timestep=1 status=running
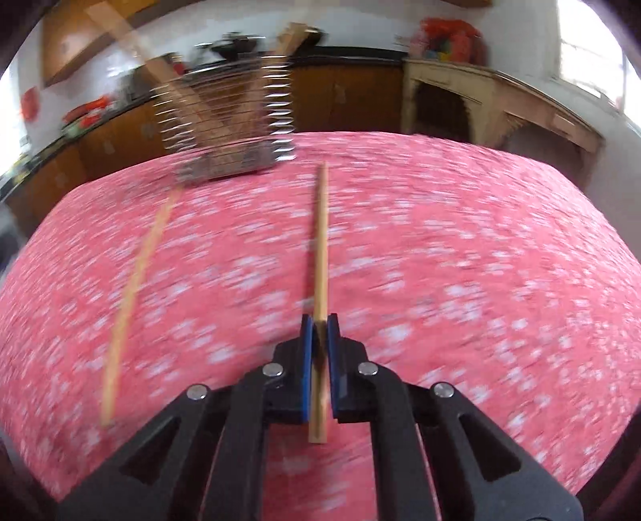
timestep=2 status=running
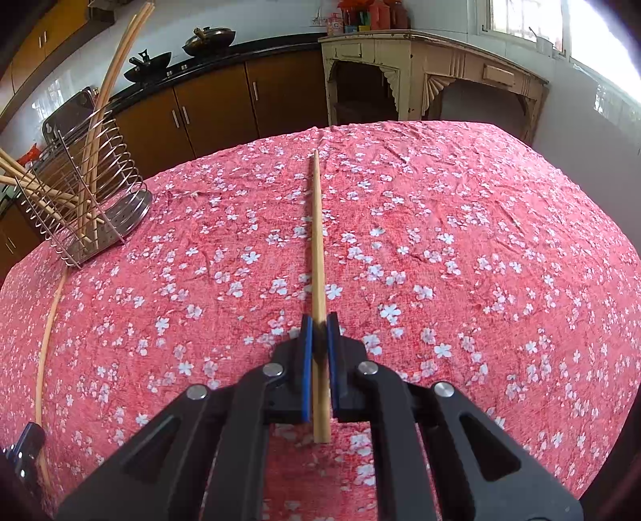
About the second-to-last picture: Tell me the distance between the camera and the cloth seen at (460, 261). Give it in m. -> 0.163
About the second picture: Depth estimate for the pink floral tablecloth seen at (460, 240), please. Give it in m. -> 0.164
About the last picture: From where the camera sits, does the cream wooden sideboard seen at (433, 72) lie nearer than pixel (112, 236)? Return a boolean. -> False
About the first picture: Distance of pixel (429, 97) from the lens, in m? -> 1.010
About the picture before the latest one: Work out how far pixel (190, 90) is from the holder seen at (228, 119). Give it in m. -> 0.061
